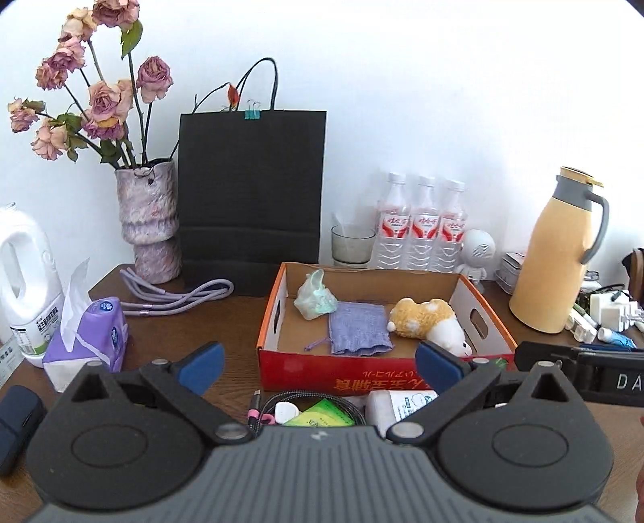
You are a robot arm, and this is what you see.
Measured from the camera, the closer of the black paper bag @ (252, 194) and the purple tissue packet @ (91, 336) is the purple tissue packet.
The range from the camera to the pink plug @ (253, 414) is 0.283 m.
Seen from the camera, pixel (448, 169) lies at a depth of 0.553 m.
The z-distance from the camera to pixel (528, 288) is 0.479 m.
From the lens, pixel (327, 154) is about 0.548 m away.
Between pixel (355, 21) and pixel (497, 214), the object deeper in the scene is pixel (497, 214).
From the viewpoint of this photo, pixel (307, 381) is 0.328 m away.
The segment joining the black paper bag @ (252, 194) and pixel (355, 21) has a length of 0.397 m.
